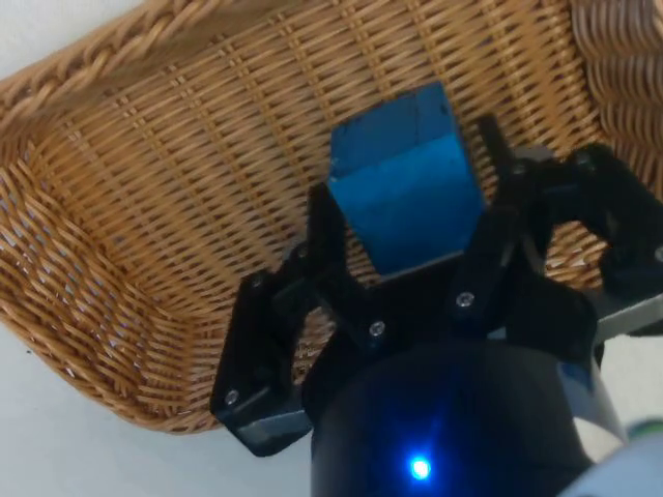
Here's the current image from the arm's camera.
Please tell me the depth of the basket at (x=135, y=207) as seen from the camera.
Around 30.3cm
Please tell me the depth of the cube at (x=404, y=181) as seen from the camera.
Around 22.8cm
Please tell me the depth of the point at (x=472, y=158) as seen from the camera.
Around 28.2cm
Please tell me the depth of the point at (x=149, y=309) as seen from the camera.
Around 33.7cm
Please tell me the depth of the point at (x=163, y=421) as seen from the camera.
Around 32.7cm
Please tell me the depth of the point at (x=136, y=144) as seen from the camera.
Around 28.5cm
